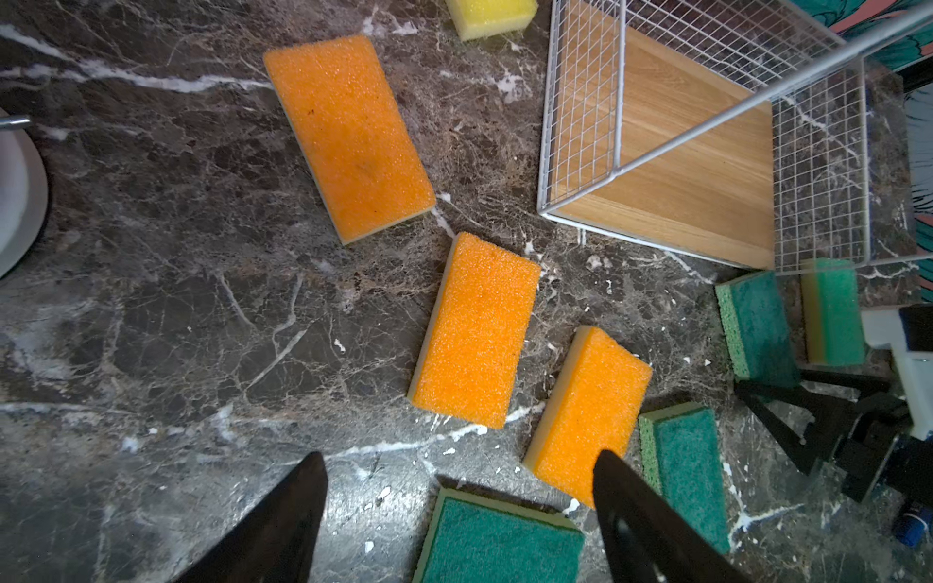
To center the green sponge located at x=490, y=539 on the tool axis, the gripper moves 2.2 centimetres right and 15.4 centimetres down.
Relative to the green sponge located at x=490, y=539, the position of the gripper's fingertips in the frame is higher.
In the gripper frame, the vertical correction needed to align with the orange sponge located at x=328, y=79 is 10.2 centimetres up.
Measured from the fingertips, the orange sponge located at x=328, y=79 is 22.1 centimetres away.
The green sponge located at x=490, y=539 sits 16.7 centimetres from the gripper's fingertips.
